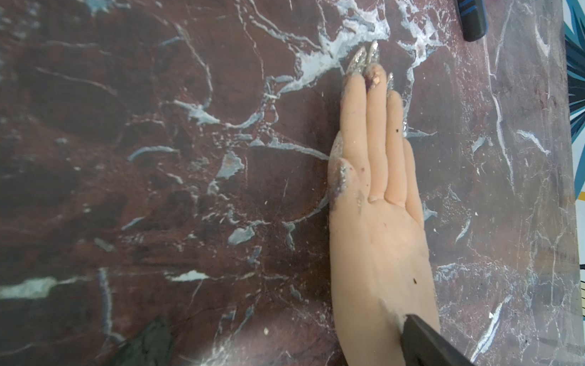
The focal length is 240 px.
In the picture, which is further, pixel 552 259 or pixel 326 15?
pixel 552 259

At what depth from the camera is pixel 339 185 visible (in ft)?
0.358

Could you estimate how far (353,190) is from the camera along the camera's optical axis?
0.109 metres

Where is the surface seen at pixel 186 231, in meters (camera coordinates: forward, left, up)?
(0.101, 0.046, -0.020)

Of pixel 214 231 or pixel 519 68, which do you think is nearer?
pixel 214 231

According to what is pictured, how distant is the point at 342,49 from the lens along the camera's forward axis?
0.157 metres

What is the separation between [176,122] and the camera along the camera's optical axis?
0.335ft

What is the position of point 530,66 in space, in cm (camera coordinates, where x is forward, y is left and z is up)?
(34.6, -32.7, 14.9)

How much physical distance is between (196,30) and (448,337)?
27.7 cm

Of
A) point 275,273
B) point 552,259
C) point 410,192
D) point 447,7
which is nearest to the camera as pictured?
point 275,273

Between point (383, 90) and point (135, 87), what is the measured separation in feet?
0.402

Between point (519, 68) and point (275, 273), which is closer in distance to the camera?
point (275, 273)

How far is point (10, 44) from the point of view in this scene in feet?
0.252

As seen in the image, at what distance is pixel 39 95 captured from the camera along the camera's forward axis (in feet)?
0.261

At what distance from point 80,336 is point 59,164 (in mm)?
58

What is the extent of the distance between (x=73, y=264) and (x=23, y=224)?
0.062 ft

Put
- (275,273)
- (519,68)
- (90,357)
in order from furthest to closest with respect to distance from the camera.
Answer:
(519,68) > (275,273) > (90,357)

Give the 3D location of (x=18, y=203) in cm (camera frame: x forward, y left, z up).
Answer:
(7.5, 9.1, -0.6)

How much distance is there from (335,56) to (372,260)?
117 millimetres

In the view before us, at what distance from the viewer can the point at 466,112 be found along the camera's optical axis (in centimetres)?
24.2

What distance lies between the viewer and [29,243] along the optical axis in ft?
0.248

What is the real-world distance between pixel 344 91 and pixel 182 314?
0.128 meters

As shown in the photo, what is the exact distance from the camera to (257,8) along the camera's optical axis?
0.126 meters
